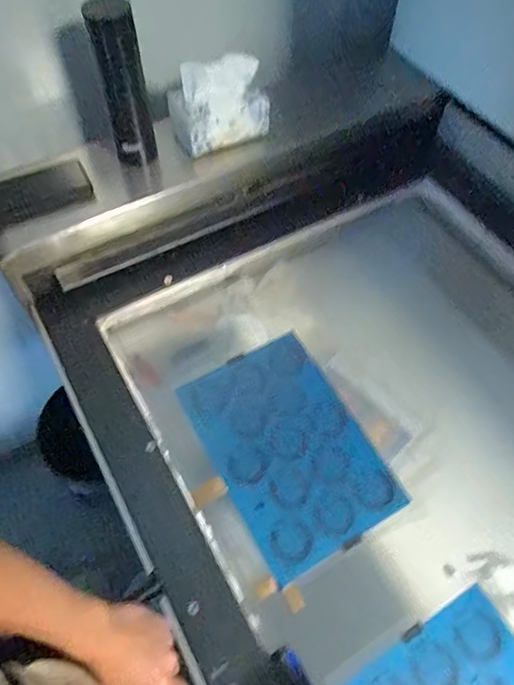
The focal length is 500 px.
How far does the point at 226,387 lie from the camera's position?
0.734m

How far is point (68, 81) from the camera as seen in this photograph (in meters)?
0.883

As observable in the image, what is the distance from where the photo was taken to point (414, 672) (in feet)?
1.829

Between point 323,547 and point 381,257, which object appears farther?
point 381,257

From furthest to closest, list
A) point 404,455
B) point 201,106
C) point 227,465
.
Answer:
point 404,455
point 201,106
point 227,465

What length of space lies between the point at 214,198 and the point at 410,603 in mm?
665

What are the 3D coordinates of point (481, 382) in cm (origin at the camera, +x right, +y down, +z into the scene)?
(43.1, 7.7, 95.4)

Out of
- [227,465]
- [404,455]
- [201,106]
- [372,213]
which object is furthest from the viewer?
[372,213]

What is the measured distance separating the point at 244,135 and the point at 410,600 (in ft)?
2.401

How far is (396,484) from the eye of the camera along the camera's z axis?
651 millimetres

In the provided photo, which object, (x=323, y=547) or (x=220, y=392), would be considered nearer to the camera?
(x=323, y=547)

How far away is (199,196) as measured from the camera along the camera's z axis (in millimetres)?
819

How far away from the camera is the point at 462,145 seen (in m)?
0.986

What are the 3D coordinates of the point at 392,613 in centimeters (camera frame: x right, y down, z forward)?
(16.4, 32.7, 60.1)

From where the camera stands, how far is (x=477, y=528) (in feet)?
2.724

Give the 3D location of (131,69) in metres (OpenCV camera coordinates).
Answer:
(-0.222, -0.481, 0.876)

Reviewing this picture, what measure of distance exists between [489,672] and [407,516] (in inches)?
11.10

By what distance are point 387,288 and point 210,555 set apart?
0.630 meters

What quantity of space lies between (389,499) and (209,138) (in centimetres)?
61.6

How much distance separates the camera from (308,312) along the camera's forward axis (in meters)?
1.028

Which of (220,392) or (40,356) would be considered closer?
(220,392)

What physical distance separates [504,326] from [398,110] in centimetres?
46.7

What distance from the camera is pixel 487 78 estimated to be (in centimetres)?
97.3
